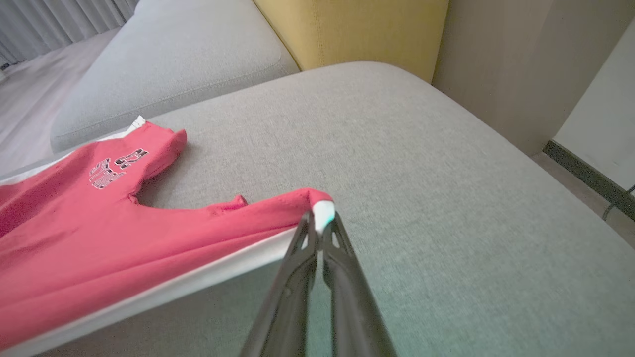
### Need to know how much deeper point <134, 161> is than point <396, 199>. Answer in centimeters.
approx. 4.4 cm

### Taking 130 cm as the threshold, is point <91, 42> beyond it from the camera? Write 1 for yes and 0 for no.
1

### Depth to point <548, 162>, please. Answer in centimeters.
approx. 63.0 cm

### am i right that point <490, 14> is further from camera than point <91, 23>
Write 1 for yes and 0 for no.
0

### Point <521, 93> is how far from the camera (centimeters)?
approx. 45.2 cm

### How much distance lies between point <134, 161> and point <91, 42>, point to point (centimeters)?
approx. 327.6 cm

